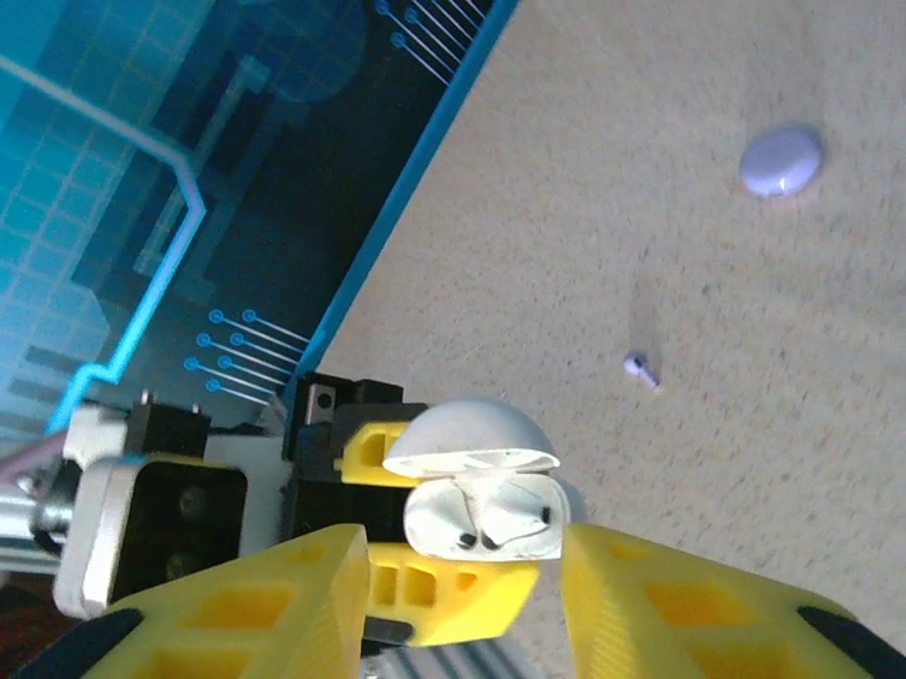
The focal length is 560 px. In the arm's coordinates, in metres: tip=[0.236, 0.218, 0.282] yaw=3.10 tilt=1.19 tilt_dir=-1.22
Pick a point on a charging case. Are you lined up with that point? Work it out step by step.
Charging case: at (486, 502)
Where the gripper would land if it went straight down: (859, 643)
Offset right in the picture ≈ -0.024 m
Offset up in the picture ≈ 0.021 m
Picture right, in the arm's axes = (cos(yaw), sin(yaw)) = (cos(3.10), sin(3.10)) = (-0.999, 0.042)
Picture up, in the arm's axes = (-sin(yaw), cos(yaw)) = (-0.042, -0.999)
Move = offset right × picture right + offset up × picture up = -0.024 × (-0.999, 0.042) + 0.021 × (-0.042, -0.999) = (0.023, -0.022) m
Goal = tip + move = (0.236, 0.218) + (0.023, -0.022) = (0.259, 0.196) m
Length of the move = √(0.023² + (-0.022)²) = 0.032 m
Lined up (within 0.02 m)? 0.032 ≥ 0.02, so no
